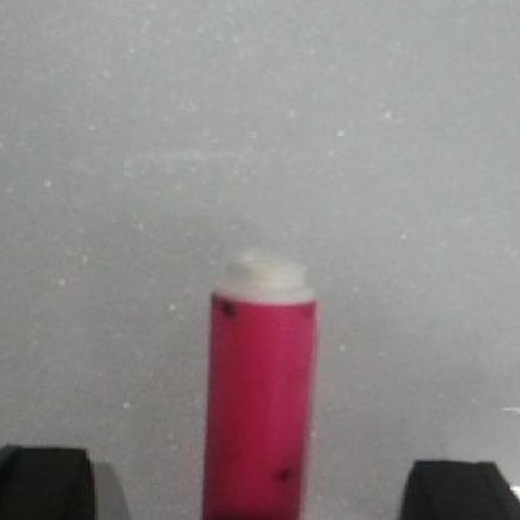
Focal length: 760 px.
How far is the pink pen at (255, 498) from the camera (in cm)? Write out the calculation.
Physical size ≈ 1.5 cm
Endpoints: (202, 496), (303, 501)
Size in the image = √((303 - 202)² + (501 - 496)²) = 101 px
Distance = focal length × physical size / size in the image = 760 × 1.5 / 101 = 11.3 cm
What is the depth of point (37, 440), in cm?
12.2
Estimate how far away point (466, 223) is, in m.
0.115
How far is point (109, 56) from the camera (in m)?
0.112
